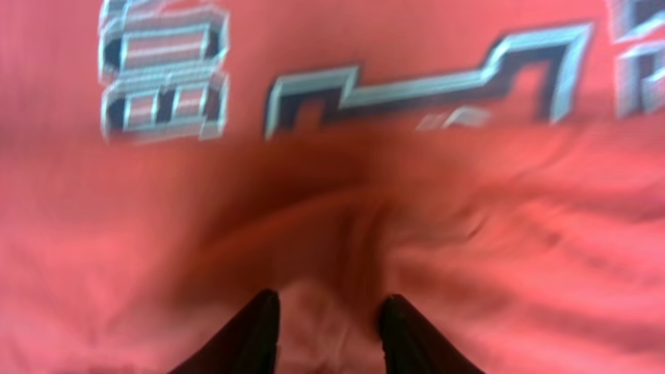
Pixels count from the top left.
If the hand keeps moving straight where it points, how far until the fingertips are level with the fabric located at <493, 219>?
That'd be 3 centimetres.

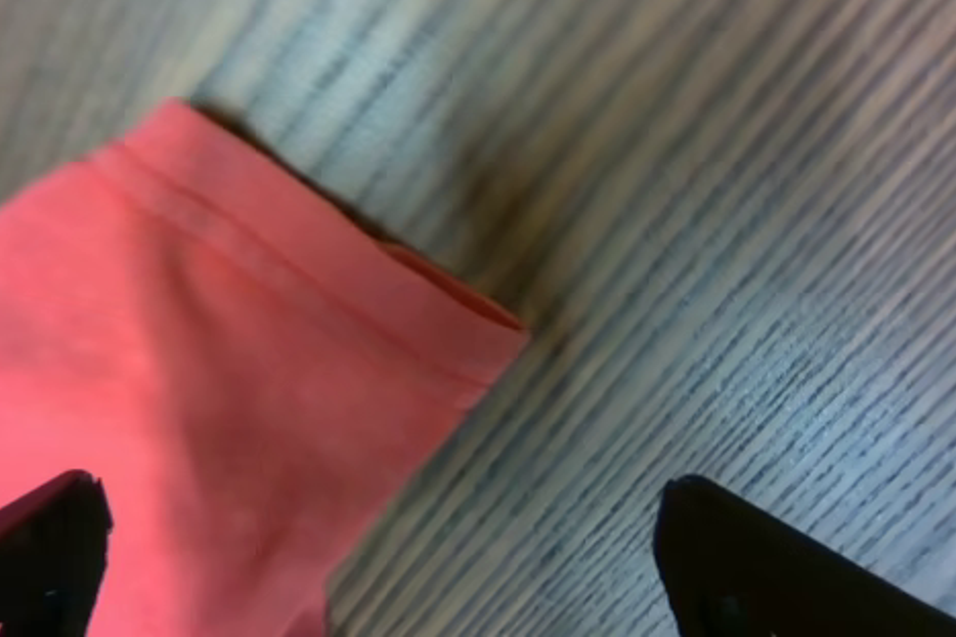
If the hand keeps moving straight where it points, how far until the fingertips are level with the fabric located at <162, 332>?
That'd be 4 centimetres.

